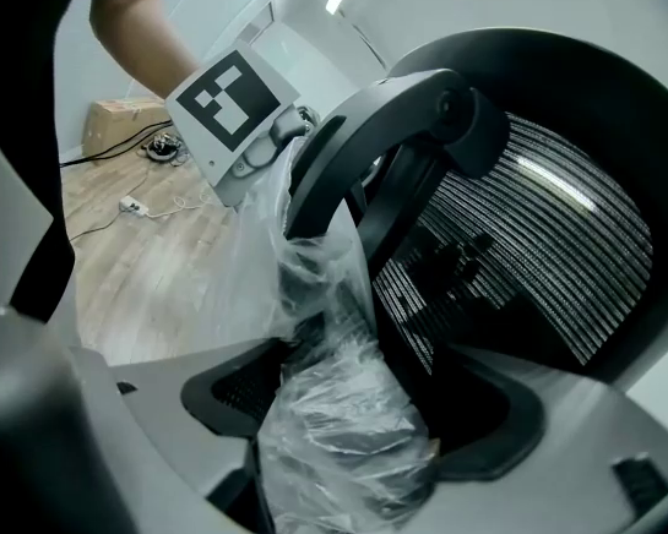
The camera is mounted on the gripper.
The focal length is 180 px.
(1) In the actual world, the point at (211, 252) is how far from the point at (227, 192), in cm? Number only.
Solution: 149
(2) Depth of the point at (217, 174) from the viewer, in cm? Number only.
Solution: 11
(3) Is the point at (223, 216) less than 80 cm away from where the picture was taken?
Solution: no
